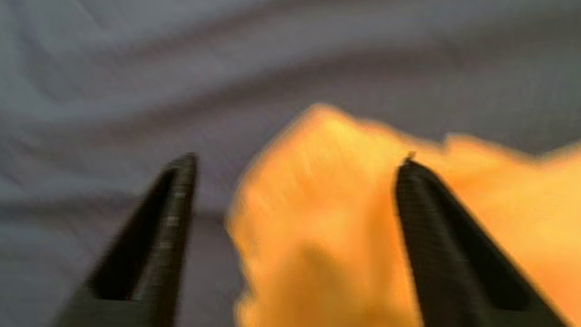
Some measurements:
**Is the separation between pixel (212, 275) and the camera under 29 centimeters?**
yes

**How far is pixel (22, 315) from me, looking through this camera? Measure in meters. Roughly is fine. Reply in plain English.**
Pixel (22, 315) is at a depth of 0.21 meters.

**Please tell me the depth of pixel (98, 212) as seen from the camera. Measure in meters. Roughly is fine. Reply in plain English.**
Pixel (98, 212) sits 0.24 meters from the camera.

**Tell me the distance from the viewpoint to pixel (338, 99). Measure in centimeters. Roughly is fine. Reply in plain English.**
Looking through the camera, pixel (338, 99) is about 25 centimeters away.

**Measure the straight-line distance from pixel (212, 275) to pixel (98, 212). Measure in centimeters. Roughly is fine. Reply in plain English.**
The actual distance between pixel (212, 275) and pixel (98, 212) is close to 8 centimeters.

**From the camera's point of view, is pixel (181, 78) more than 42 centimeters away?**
no

